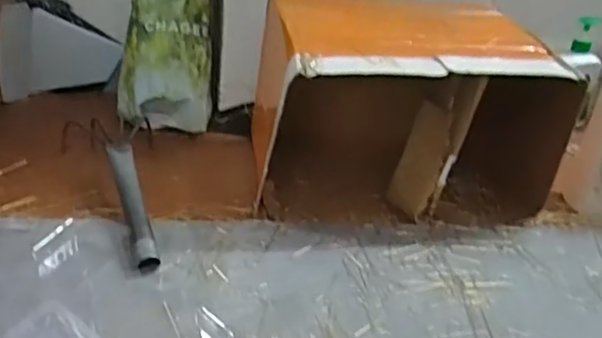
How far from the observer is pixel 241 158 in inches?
35.36

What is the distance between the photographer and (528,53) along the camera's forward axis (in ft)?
2.464

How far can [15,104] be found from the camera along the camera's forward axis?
0.953 meters

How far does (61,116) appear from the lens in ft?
3.051

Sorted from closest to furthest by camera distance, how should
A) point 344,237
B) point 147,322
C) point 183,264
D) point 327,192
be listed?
point 147,322
point 183,264
point 344,237
point 327,192

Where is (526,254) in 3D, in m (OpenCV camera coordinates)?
(0.262, 0.100, 0.739)

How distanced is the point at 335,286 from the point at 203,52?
16.79 inches

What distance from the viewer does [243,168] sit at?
34.38 inches

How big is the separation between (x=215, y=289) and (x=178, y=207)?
0.184 metres

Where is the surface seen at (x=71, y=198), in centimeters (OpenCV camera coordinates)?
(-27.6, 3.6, 73.4)

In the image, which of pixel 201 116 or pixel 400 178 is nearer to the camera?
pixel 400 178

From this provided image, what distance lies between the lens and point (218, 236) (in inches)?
26.84

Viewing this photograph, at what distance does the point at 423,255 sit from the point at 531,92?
23.9 centimetres

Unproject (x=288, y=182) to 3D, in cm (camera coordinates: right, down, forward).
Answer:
(-1.8, 1.9, 83.9)

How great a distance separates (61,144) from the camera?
84.8 centimetres

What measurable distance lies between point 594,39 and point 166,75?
29.58 inches

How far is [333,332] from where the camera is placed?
0.572 metres

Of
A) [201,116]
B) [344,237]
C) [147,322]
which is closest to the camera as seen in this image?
[147,322]

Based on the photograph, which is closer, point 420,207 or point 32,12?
point 420,207

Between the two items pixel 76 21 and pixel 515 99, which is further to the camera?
pixel 76 21

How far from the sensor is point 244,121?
0.955m

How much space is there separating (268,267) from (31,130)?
46.1cm

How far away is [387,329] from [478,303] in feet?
0.374
